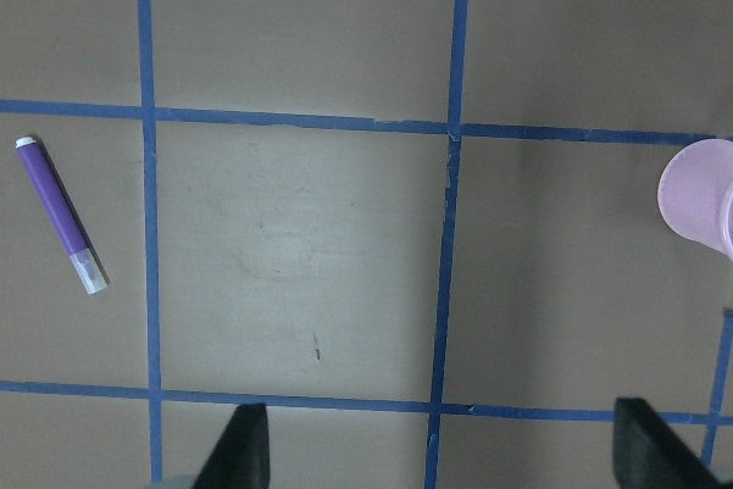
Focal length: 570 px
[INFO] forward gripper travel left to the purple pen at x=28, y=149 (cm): 28.5
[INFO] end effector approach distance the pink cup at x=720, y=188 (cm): 21.1
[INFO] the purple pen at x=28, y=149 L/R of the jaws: left
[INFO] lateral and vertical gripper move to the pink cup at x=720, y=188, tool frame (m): 0.196 to the right, 0.048 up
